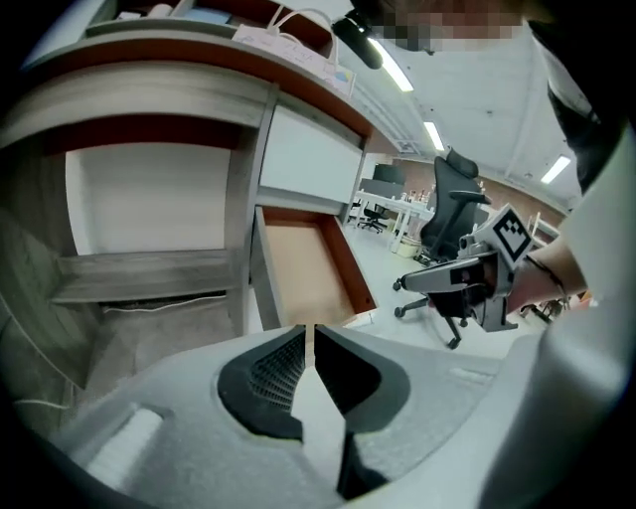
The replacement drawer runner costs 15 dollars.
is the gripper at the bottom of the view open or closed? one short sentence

It's closed or very nearly so, with the fingertips almost touching.

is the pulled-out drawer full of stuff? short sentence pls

No, the drawer looks empty.

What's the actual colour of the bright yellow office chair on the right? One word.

Black

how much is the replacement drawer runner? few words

15 dollars

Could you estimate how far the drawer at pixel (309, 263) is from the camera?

302 millimetres.

